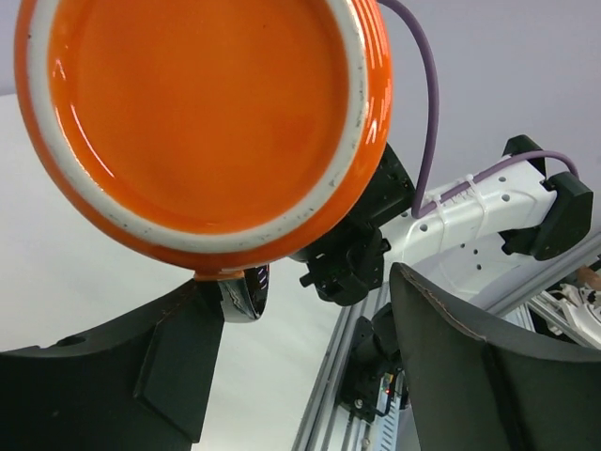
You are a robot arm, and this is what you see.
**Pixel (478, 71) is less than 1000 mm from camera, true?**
yes

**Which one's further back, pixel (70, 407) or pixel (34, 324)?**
pixel (34, 324)

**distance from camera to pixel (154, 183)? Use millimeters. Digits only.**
88

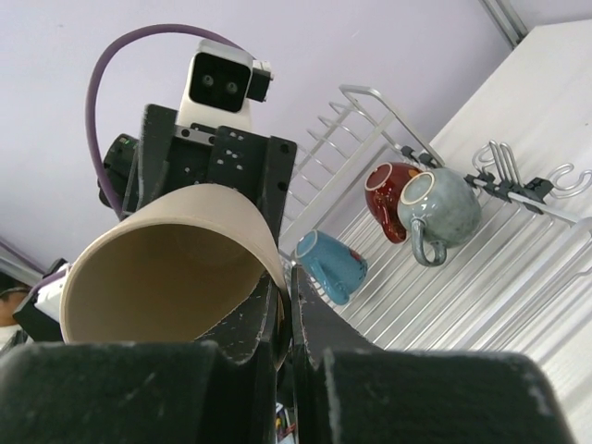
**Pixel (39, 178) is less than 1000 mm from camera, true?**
yes

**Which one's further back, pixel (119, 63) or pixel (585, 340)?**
pixel (119, 63)

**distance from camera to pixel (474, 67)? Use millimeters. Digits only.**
767

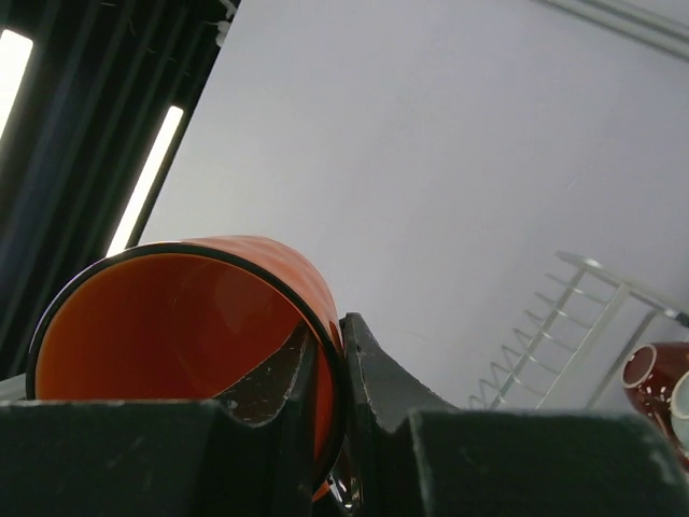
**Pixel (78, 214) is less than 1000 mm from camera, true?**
no

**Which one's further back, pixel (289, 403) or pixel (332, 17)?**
pixel (332, 17)

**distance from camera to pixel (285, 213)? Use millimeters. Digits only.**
796

